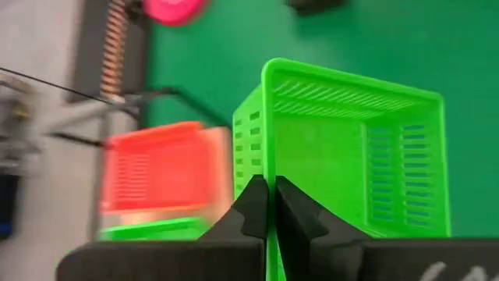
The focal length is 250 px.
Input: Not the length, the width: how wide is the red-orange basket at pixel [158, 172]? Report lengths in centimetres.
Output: Approximately 15.8 cm
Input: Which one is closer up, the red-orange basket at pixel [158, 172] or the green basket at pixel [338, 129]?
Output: The green basket
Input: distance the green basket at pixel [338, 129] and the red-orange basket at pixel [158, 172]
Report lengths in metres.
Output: Approximately 0.290 m
